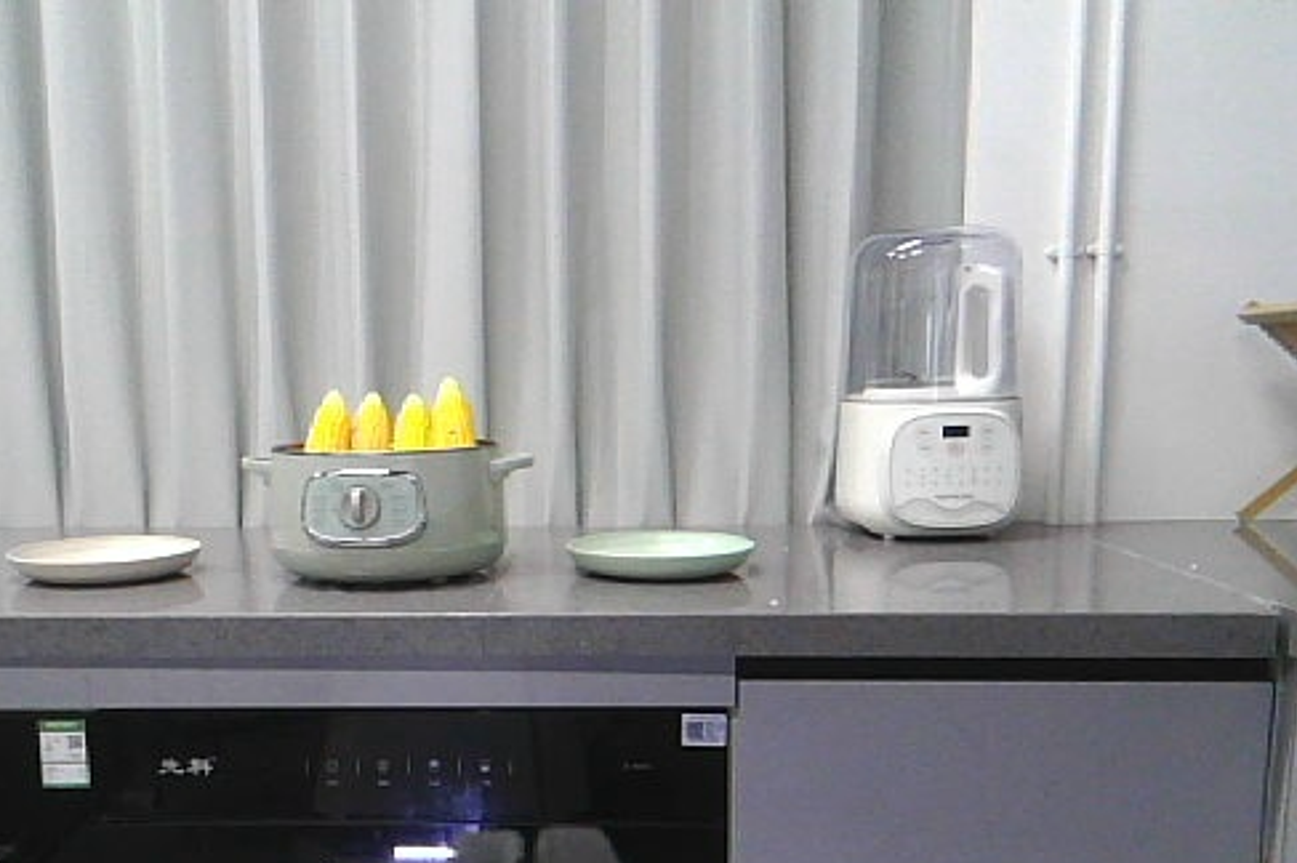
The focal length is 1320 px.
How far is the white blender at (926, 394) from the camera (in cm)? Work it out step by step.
Physical size ~ 35.9 cm
Edges: (926, 233), (926, 536)
Size in the image = 536 - 233 = 303 px
Distance = focal length * physical size / size in the image = 1320 * 35.9 / 303 = 156.4 cm
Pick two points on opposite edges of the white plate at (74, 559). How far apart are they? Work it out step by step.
Physical size ~ 18.3 cm
Edges: (9, 559), (193, 559)
Size in the image = 193 - 9 = 184 px
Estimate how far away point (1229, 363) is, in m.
1.709
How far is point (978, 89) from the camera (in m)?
1.688
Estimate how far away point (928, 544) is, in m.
1.541
